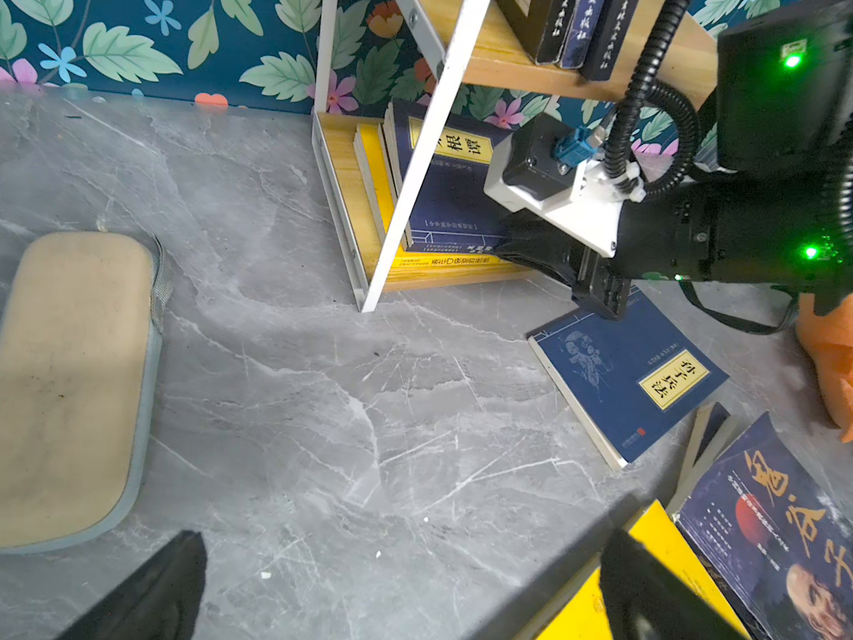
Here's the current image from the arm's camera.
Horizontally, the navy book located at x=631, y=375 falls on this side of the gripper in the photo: right
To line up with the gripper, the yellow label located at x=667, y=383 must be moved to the left in this image.
